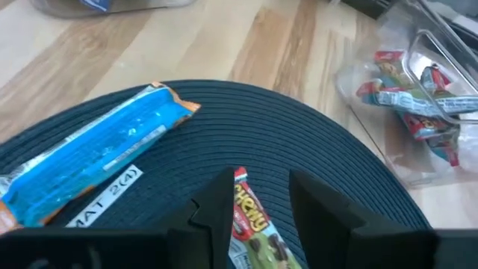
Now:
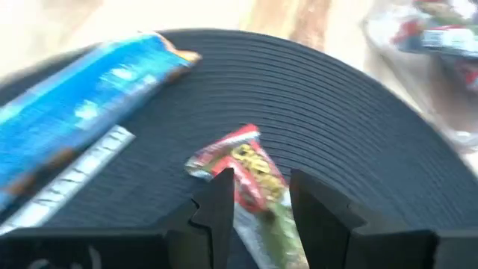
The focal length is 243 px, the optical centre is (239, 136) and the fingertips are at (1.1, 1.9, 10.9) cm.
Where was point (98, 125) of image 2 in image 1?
[119, 165]
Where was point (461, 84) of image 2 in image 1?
[409, 132]
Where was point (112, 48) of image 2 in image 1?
[132, 100]
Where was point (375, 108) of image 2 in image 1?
[341, 151]
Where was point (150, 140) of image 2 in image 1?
[158, 177]
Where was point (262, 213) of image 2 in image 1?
[249, 241]
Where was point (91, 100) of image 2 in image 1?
[115, 146]
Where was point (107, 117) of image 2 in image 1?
[125, 159]
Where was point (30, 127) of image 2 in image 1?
[65, 170]
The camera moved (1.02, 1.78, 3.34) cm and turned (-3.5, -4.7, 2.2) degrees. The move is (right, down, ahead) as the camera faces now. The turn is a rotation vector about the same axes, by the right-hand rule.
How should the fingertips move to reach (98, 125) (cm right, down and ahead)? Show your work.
Same point in image 1: (119, 165)
Lens distortion: small
Corrected for the turn = (119, 165) rotated by (3.5, 4.7, -2.2) degrees = (144, 153)
Disparity in x = 144 − 98 = 46 px
Pixels from centre = 144 − 239 = -95 px
Depth = (focal length × move right − pixels from centre × move ahead) / disparity = (243 × 1.02 − (-95) × 3.34) / 46 = (247.86 − (-317.3)) / 46 = 565.16 / 46 = 12.3 cm
Right of the camera = (x − centre x) × depth / focal length = (98 − 239) × 12.3 / 243 = -7.1 cm
Down from the camera = (y − centre y) × depth / focal length = (125 − 136) × 12.3 / 243 = -0.6 cm
Offset = (right, down, depth) − fingertips = (-7.1, -0.6, 12.3) − (1.1, 1.9, 10.9) = (-8.2, -2.5, 1.4) cm
Between the fingers? no
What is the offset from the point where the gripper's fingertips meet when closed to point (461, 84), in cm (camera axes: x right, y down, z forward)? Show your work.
Same point in image 1: (409, 132)
Lens distortion: small
Corrected for the turn = (409, 132) rotated by (3.5, 4.7, -2.2) degrees = (441, 109)
Disparity in y = 109 − 84 = 25 px
Pixels from centre = 109 − 136 = -27 px
Depth = (focal length × move down − pixels from centre × move ahead) / disparity = (243 × 1.78 − (-27) × 3.34) / 25 = (432.54 − (-90.18)) / 25 = 522.72 / 25 = 20.9 cm
Right of the camera ≈ 19.3 cm
Down from the camera ≈ -4.6 cm
Offset = (right, down, depth) − fingertips = (19.3, -4.6, 20.9) − (1.1, 1.9, 10.9) = (18.2, -6.5, 10.0) cm
Between the fingers? no
